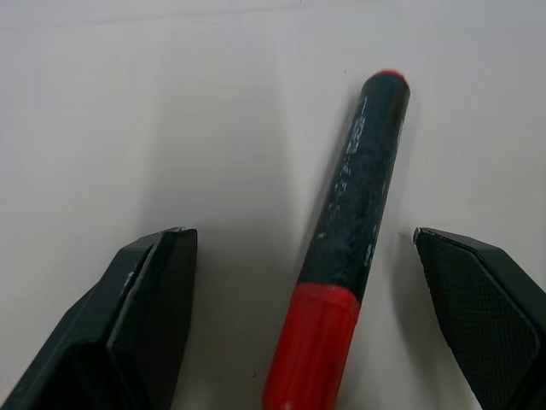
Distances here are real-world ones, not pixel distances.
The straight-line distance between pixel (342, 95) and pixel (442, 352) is 102 millimetres.
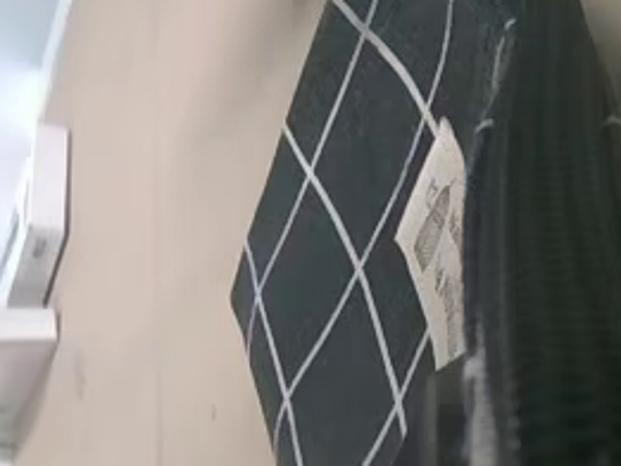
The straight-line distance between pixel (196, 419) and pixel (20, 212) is 397 millimetres.
